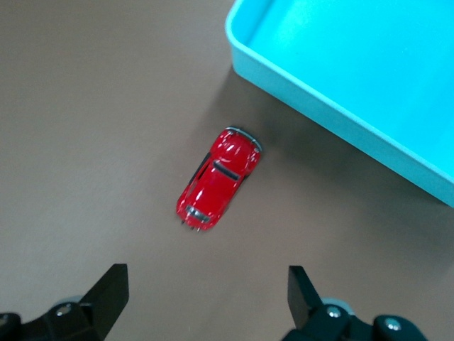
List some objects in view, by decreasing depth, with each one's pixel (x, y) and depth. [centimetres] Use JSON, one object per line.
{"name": "blue plastic bin", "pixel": [379, 76], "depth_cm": 29.3}
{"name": "red toy car", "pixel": [235, 154], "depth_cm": 27.2}

